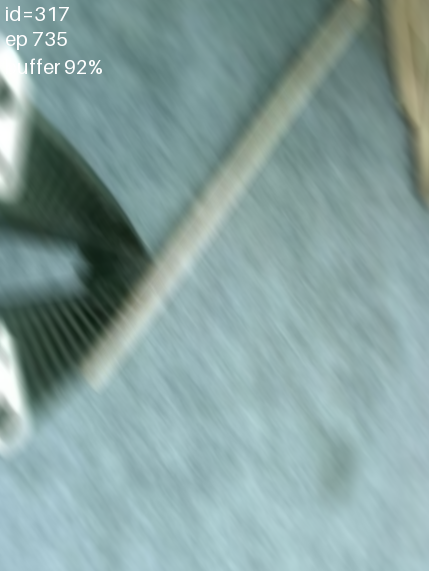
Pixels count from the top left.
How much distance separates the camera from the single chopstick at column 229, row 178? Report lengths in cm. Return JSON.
{"result_cm": 15.6}
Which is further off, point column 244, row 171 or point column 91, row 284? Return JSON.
{"result": "point column 244, row 171"}
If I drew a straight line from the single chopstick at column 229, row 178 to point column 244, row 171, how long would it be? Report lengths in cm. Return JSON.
{"result_cm": 0.7}
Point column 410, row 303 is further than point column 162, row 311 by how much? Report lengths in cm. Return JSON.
{"result_cm": 2.7}
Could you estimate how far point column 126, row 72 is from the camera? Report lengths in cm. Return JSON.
{"result_cm": 15.0}
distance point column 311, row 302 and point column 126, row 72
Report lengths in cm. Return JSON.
{"result_cm": 11.4}
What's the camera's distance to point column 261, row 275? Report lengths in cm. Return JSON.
{"result_cm": 16.1}
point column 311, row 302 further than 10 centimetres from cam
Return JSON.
{"result": true}
